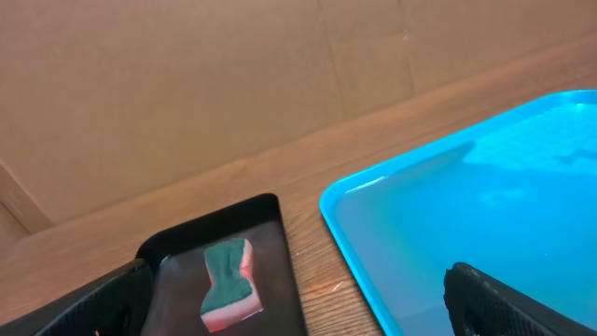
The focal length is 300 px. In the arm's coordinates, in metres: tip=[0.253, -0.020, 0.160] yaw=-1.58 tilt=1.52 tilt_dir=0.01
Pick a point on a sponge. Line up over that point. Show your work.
Sponge: at (229, 282)
Going straight down, the gripper lands: below the image
Gap right in the image ≈ -0.114 m
Gap up in the image ≈ 0.138 m
Image right, in the arm's axes = (cos(yaw), sin(yaw)) = (cos(-1.58), sin(-1.58)) = (-0.009, -1.000)
Image up, in the arm's axes = (-sin(yaw), cos(yaw)) = (1.000, -0.009)
Move = gap right * image right + gap up * image up = -0.114 * (-0.009, -1.000) + 0.138 * (1.000, -0.009) = (0.139, 0.113) m
Goal = tip + move = (0.253, -0.020) + (0.139, 0.113) = (0.392, 0.093) m
Distance to move = sqrt(0.139^2 + 0.113^2) = 0.179 m
Already lined up (within 0.02 m)? 0.179 >= 0.02, so no
